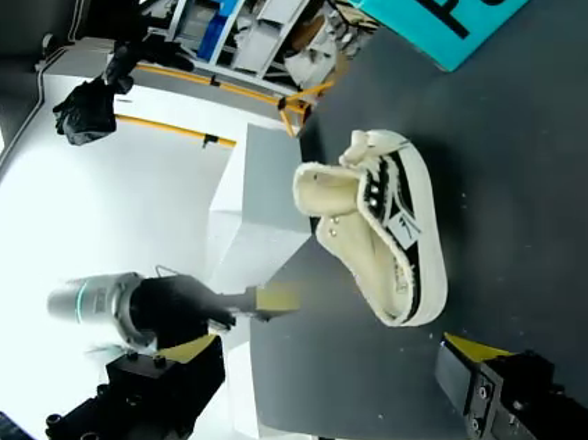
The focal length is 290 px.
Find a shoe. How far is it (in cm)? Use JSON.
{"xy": [373, 203], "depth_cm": 28.8}
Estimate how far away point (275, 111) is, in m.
2.310
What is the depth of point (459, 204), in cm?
29.6
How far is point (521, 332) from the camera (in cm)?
21.0
